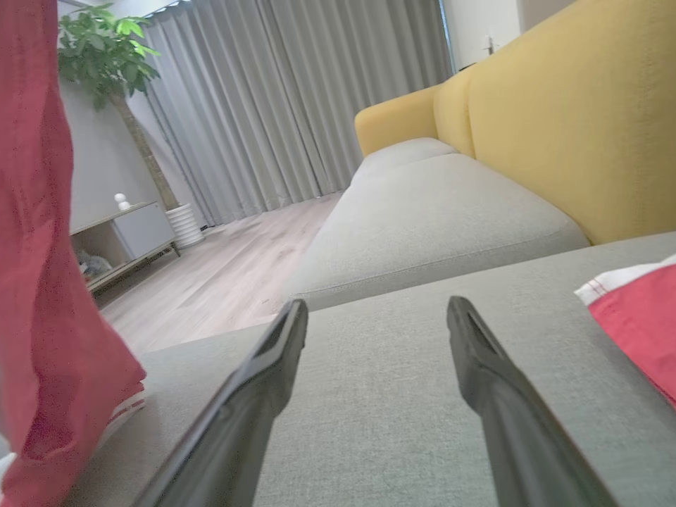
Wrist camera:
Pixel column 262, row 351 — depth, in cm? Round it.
9 cm

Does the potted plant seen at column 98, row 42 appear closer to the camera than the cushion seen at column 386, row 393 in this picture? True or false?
false

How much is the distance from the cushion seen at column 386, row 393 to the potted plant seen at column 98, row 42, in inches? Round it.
139 in

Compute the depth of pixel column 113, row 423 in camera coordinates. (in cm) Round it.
33 cm

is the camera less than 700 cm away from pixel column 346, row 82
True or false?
true

